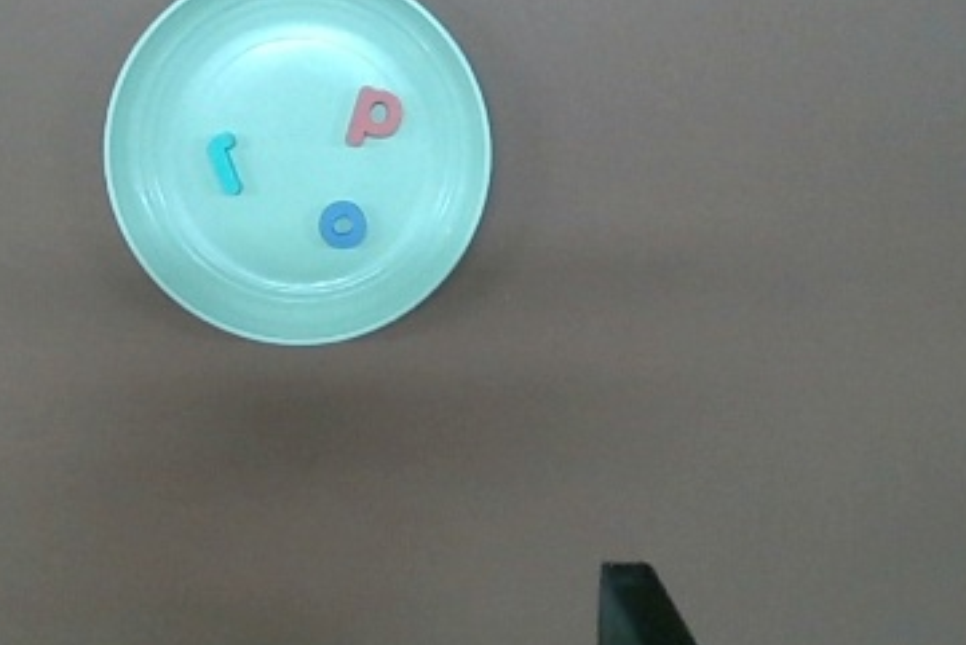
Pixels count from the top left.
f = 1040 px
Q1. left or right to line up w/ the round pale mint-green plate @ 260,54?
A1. Pretty sure it's left.

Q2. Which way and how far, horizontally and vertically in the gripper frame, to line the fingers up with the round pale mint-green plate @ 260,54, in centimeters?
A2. Move 4 centimeters to the left and 10 centimeters up.

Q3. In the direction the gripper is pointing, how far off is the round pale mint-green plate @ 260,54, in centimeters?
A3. Still 39 centimeters.

